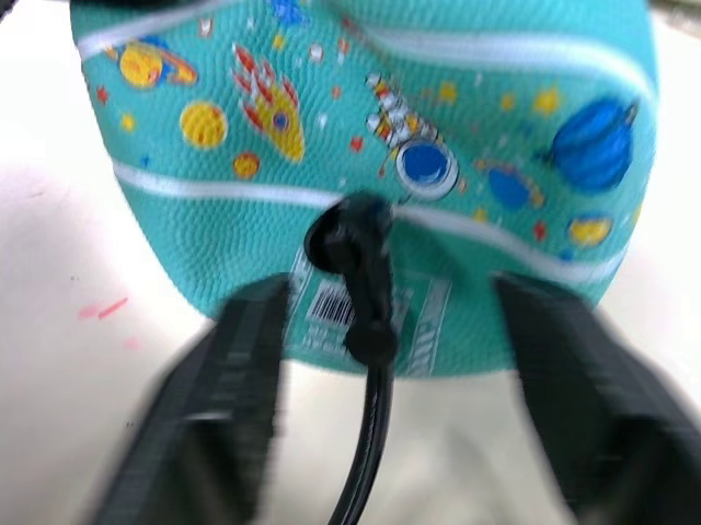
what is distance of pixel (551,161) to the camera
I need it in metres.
About 0.090 metres.
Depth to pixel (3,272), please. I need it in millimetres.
About 215 millimetres.
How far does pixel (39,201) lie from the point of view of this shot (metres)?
About 0.239 metres.
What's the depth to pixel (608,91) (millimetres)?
About 81 millimetres.
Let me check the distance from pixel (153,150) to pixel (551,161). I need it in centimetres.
About 10.7 centimetres.
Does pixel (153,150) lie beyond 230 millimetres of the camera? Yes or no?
No.
